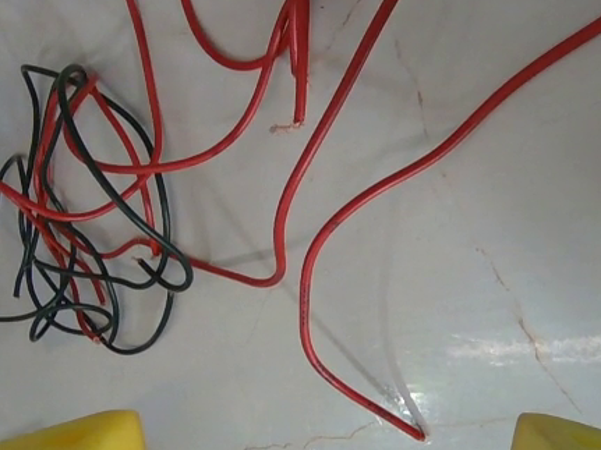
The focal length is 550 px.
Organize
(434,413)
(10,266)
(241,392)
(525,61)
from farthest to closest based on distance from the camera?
1. (10,266)
2. (241,392)
3. (434,413)
4. (525,61)

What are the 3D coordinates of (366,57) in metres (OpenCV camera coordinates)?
(0.020, -0.050, 0.166)

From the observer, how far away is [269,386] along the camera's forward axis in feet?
0.80

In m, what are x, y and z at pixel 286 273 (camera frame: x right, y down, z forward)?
(-0.005, 0.019, 0.216)

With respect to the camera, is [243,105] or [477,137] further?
[243,105]

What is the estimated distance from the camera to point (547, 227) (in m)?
0.14

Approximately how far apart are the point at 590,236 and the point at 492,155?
0.108ft

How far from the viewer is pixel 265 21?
19.0 cm

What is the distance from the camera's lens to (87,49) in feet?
0.87

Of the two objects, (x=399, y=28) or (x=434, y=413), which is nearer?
(x=399, y=28)

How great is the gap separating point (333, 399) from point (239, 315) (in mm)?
57

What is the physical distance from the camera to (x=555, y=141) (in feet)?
0.45

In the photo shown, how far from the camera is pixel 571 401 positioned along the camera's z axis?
0.15 m

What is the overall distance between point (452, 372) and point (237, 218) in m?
0.10

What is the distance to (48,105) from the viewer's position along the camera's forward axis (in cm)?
29.9

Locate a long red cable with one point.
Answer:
(356, 204)

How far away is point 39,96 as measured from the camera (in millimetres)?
312

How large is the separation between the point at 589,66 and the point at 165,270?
207 mm
